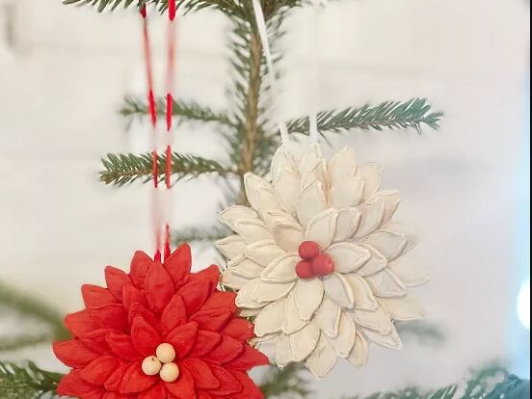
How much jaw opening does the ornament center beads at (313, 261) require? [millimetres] 18mm wide.
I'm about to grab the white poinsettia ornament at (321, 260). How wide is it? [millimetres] It's about 107mm across.
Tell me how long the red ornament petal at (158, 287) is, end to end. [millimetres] Probably 23mm.
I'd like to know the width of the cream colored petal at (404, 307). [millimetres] Around 12mm, I'd say.
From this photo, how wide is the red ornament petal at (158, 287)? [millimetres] About 14mm, judging by the image.
